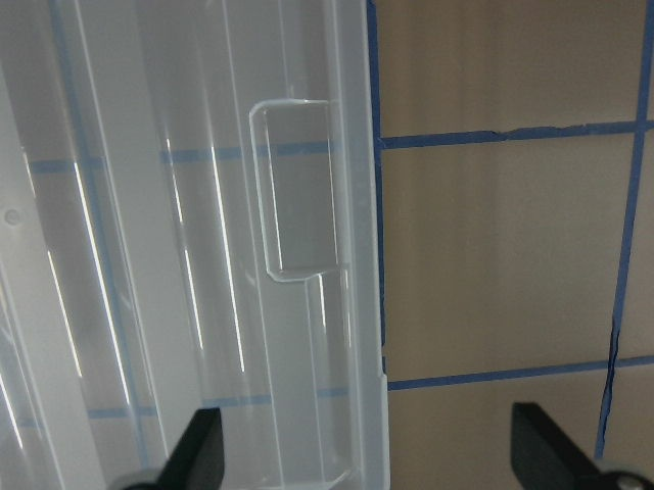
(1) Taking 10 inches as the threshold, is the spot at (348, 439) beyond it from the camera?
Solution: Yep.
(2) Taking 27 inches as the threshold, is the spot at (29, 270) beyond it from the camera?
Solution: Nope.
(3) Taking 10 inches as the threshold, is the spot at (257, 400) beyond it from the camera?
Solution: Yep.
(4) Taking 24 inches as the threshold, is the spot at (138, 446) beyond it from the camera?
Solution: Nope.
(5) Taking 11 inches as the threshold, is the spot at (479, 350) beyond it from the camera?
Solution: Yep.
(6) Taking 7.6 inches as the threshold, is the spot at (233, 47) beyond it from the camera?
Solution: Yep.
